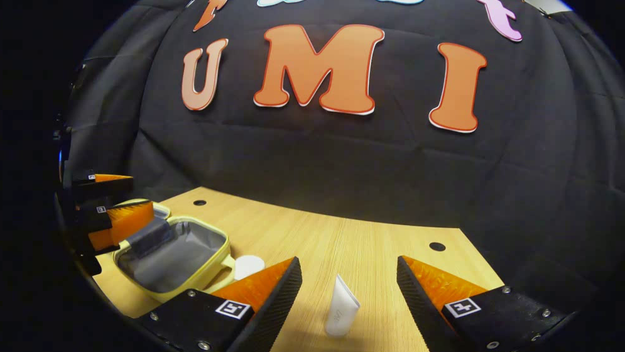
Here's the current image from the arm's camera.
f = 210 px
### Depth check: is the point at 413,292 in front of the point at 221,59 from the camera's point of view?
yes

### Depth to the point at 258,288, please.
10 cm

### From the camera, how far is the point at 429,286?
9 cm

### From where this photo was taken, how far away is the point at 376,255?
46 cm

### I'd like the distance from the camera to the point at 370,38.
41 cm

